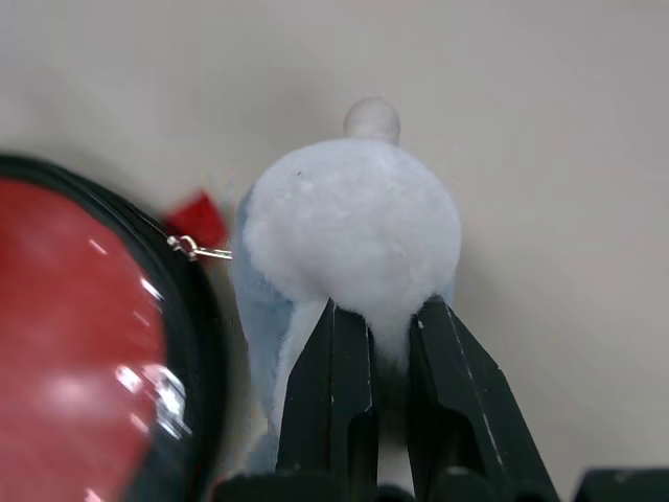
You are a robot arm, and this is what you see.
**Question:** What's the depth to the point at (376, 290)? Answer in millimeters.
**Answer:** about 75 millimeters

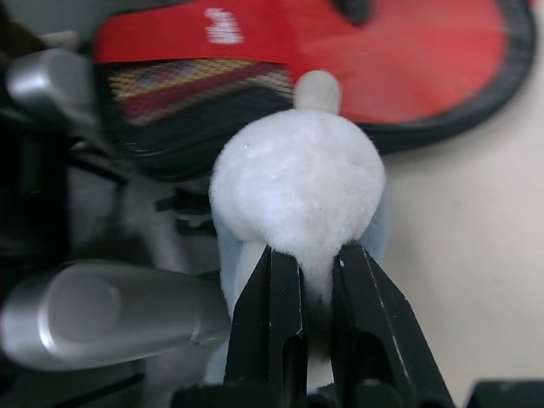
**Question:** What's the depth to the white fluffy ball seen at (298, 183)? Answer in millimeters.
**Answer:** about 78 millimeters

